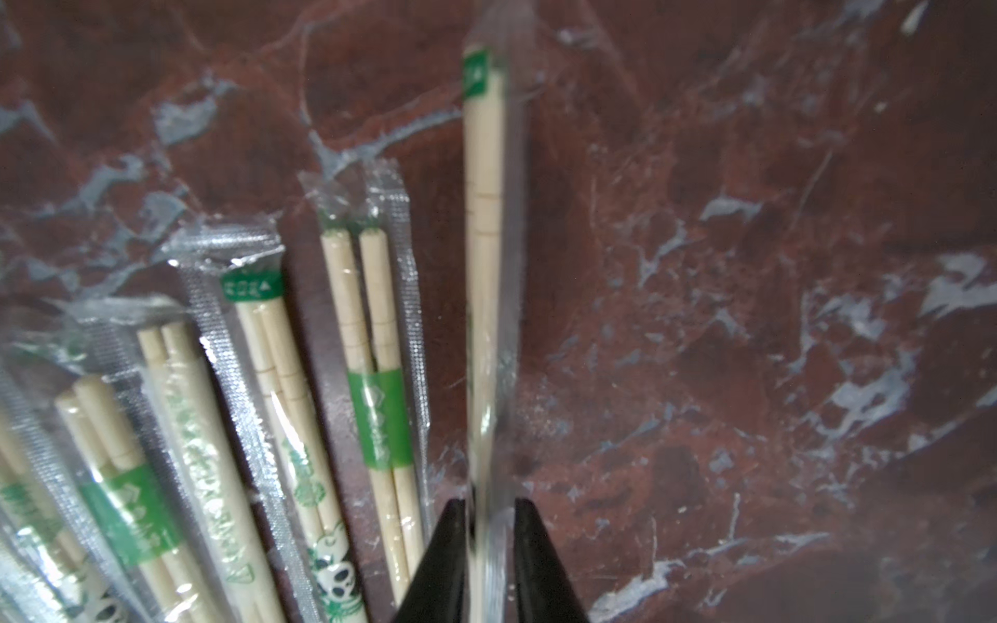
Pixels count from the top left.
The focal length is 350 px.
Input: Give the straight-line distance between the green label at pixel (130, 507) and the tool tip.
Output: 93 millimeters
